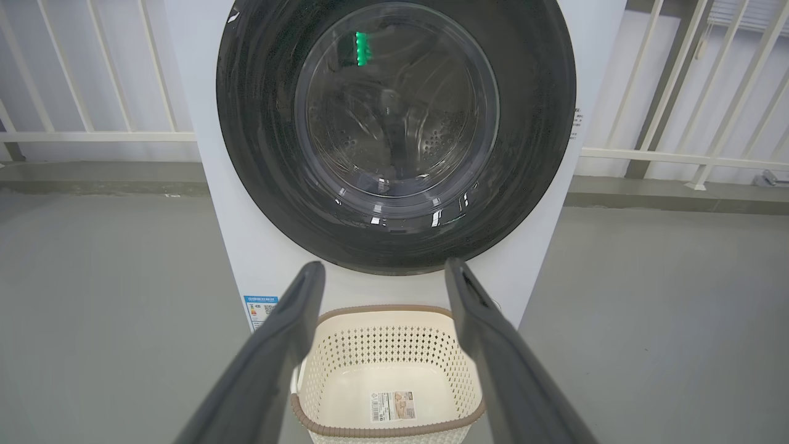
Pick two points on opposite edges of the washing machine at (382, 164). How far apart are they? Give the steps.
Actual span ≈ 56.8 cm
Opposite edges: (203, 164), (574, 164)
Span in the image = 574 − 203 = 371 px
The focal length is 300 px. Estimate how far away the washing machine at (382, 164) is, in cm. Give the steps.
Distance from the camera = focal length × actual span ÷ span in the image = 300 × 56.8 ÷ 371 = 45.9 cm
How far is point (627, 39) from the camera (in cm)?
108.9
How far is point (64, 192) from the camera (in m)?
1.10
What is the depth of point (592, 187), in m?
1.33
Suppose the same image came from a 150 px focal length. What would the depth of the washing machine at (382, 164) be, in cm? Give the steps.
Distance from the camera = focal length × actual span ÷ span in the image = 150 × 56.8 ÷ 371 = 23.0 cm
